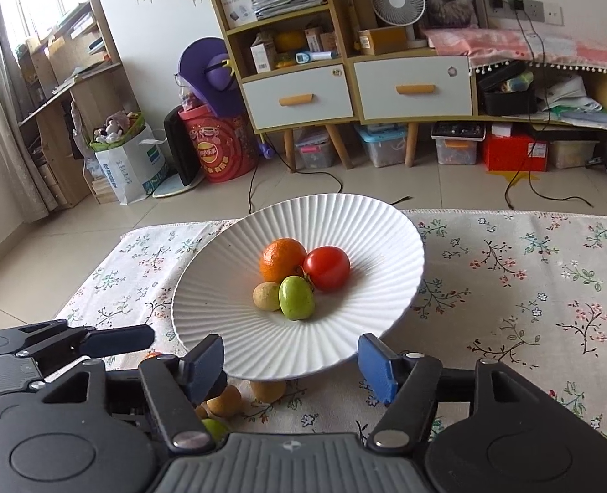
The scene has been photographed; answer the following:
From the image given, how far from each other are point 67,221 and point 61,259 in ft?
1.620

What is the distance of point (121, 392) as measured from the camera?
7.5cm

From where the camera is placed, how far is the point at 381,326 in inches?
7.78

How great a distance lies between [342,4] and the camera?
87.3 centimetres

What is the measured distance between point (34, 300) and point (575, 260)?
1.633 meters

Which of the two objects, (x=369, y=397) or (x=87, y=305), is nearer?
(x=369, y=397)

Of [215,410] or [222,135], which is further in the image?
[222,135]

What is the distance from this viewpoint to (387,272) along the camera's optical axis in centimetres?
24.9

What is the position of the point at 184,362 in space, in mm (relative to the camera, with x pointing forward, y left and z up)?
(91, 35, -34)

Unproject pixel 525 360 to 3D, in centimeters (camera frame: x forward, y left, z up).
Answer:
(19.0, -15.6, -7.7)

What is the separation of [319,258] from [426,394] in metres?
0.200

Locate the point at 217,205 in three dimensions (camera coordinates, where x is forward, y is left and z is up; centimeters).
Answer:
(123.3, 31.8, 15.5)

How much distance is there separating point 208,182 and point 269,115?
1.526ft

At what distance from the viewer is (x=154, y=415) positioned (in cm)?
6.0

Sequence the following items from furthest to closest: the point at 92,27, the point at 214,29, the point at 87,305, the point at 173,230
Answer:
the point at 92,27 > the point at 214,29 > the point at 173,230 > the point at 87,305

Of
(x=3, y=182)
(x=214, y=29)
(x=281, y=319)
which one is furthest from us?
(x=3, y=182)

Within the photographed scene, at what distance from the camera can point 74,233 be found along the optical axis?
4.842ft

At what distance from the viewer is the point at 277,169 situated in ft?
4.375

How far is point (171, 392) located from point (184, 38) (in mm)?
1564

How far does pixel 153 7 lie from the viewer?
3.736 feet

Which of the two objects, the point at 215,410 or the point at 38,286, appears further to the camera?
the point at 38,286

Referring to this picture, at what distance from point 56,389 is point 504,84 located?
1.118 m

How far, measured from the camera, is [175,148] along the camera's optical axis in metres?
1.269
